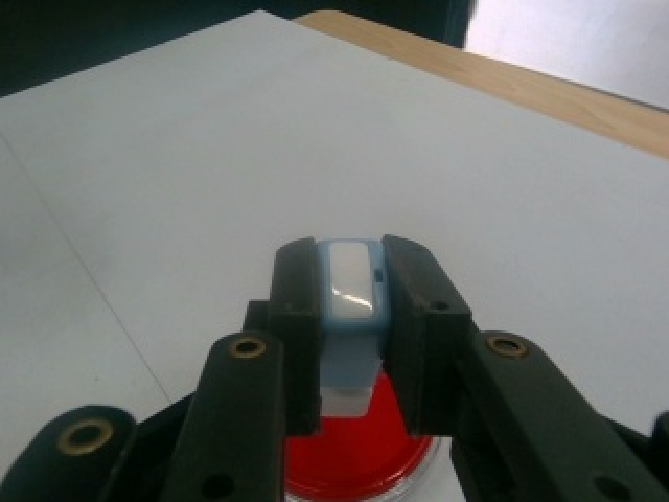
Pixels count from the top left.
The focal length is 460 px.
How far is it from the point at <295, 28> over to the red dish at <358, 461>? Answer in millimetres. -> 430mm
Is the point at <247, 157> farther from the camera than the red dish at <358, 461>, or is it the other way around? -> The point at <247, 157>
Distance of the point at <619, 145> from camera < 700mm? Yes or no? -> Yes
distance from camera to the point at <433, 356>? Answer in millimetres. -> 76mm
